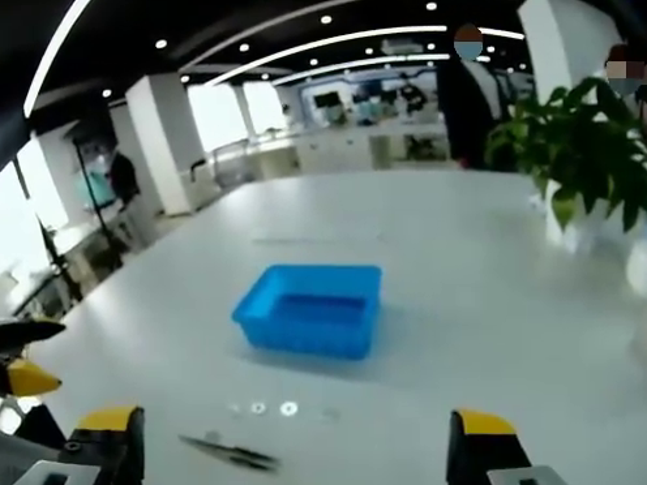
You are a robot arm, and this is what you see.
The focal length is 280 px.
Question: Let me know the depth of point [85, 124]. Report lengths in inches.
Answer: About 47.5 inches from the camera.

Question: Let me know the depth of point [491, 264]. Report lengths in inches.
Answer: About 16.0 inches from the camera.

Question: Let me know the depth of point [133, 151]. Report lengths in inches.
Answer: About 129.1 inches from the camera.

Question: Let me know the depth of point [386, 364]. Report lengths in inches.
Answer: About 11.1 inches from the camera.

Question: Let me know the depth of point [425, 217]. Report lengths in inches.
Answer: About 23.9 inches from the camera.

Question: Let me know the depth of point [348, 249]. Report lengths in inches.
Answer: About 20.8 inches from the camera.

